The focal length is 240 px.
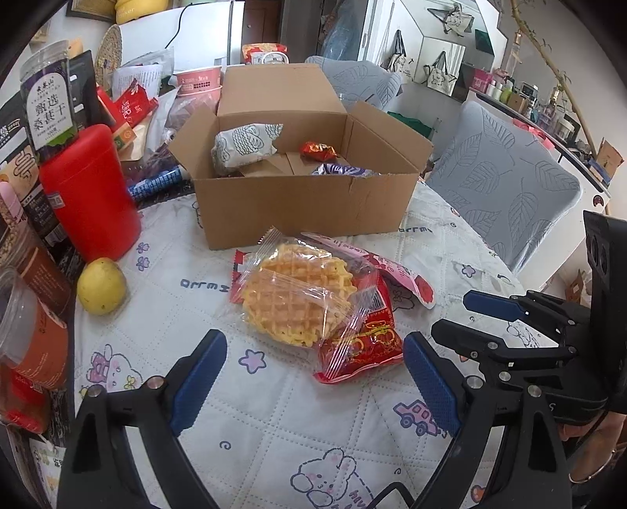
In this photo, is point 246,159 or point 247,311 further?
point 246,159

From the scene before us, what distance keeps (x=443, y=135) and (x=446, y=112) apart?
0.226m

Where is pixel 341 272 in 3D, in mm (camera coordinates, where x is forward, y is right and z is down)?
(189, 23, 6)

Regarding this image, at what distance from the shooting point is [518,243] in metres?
0.464

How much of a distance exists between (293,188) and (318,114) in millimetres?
253

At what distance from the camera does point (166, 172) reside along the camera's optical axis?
30.4cm

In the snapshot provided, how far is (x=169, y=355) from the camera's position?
167mm

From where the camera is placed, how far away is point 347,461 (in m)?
0.132

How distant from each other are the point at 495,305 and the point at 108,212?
0.385 metres

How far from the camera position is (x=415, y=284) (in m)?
0.222

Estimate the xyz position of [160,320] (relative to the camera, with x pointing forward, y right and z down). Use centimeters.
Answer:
(18.6, -14.0, 5.1)

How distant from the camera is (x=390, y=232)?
293 millimetres

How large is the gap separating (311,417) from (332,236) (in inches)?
7.54

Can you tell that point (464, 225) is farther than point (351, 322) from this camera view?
Yes

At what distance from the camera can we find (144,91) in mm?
281

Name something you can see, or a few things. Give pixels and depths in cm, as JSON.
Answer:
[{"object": "red packet", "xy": [363, 337], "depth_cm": 17.3}, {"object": "cardboard box", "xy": [302, 204], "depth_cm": 22.1}, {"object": "waffle packet", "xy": [298, 300], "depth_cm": 17.2}]

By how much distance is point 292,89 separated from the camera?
37.6cm

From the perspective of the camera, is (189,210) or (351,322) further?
(189,210)
